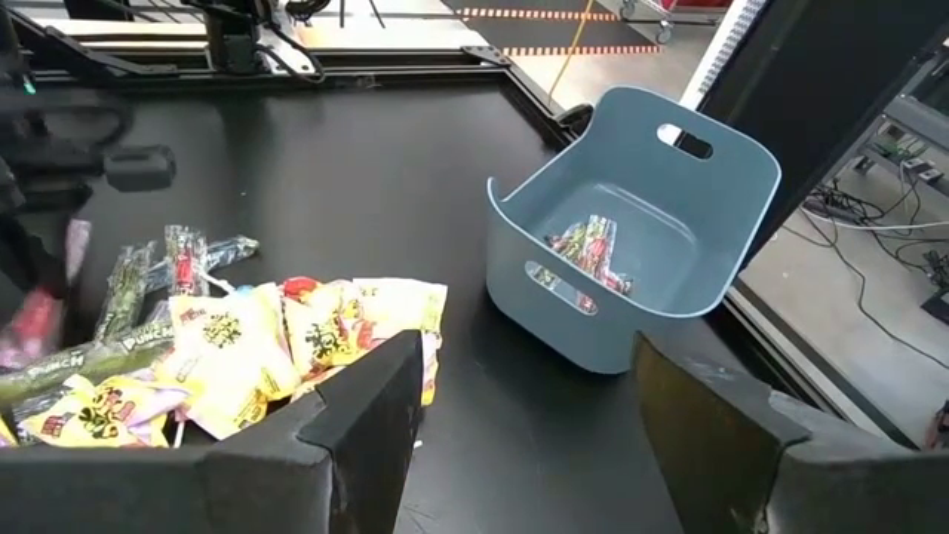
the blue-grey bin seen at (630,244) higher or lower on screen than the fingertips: higher
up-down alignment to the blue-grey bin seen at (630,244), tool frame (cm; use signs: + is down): 10
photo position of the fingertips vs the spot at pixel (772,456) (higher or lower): higher
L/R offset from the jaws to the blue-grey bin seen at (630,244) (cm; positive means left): -15
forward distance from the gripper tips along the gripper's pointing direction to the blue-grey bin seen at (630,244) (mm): 400
